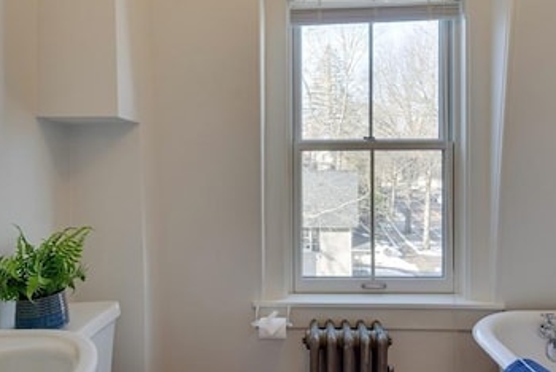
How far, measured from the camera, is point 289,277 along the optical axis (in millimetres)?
1979

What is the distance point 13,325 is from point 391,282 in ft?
4.78

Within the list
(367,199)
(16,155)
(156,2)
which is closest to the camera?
(16,155)

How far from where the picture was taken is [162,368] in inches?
74.4

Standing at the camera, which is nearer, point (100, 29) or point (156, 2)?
point (100, 29)

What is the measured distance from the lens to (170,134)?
1742mm

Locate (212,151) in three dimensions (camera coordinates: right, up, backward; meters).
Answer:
(-0.27, 0.15, -1.75)

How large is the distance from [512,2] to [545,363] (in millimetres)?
1416

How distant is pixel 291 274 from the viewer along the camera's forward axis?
6.51 feet

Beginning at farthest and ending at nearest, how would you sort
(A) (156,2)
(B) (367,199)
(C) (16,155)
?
1. (B) (367,199)
2. (A) (156,2)
3. (C) (16,155)

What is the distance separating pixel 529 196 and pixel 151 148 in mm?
1568

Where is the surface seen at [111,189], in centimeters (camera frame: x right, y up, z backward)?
(-62, 0, -162)

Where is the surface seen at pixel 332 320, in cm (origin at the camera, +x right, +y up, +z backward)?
(24, -56, -186)

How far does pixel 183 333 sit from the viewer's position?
6.19 ft

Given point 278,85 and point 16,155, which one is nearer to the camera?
point 16,155

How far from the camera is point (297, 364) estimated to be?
1890 millimetres

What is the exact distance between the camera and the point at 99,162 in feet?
5.30

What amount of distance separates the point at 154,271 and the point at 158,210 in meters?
0.24

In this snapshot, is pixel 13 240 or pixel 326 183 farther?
pixel 326 183

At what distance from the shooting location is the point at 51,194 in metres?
1.57

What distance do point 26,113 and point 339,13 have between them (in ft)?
4.23

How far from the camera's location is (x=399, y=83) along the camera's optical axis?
1.87 m

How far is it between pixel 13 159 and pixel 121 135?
360mm
